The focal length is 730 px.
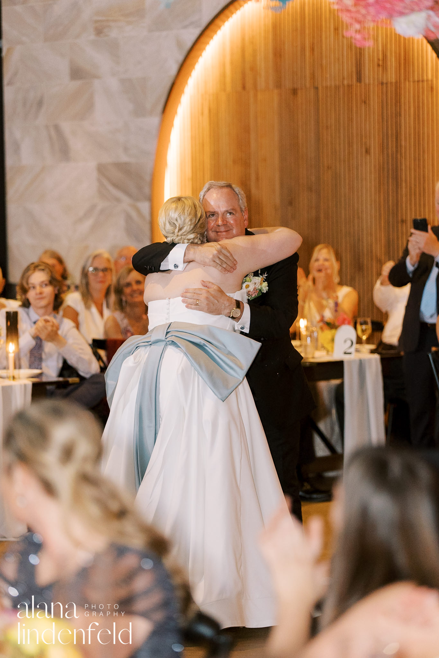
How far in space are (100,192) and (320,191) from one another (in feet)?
6.58

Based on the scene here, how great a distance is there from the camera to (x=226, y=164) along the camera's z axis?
6.70 m

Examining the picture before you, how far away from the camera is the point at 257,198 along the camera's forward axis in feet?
22.0

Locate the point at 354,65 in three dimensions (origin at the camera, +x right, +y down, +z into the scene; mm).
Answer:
(1209, -2357, 6492)

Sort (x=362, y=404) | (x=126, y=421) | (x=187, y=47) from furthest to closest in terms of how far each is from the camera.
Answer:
(x=187, y=47)
(x=362, y=404)
(x=126, y=421)

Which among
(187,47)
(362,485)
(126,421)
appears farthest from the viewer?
(187,47)

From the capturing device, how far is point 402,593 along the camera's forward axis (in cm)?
101

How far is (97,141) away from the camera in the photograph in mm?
6273

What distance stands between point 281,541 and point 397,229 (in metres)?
5.77

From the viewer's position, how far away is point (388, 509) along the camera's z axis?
103cm

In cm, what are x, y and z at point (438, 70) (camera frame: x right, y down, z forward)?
(194, -229, 642)

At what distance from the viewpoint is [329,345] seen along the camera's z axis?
455cm

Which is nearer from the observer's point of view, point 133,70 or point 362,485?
point 362,485

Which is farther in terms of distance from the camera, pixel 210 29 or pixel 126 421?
pixel 210 29

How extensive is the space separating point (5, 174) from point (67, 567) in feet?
19.3

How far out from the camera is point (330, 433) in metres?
4.67

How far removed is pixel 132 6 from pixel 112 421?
15.2ft

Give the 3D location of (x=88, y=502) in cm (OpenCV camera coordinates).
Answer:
(-22, 29, 122)

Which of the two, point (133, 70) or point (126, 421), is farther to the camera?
point (133, 70)

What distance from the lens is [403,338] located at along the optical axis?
4.79m

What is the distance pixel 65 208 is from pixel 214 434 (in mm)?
4474

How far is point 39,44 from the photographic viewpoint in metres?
6.38

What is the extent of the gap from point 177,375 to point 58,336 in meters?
2.03
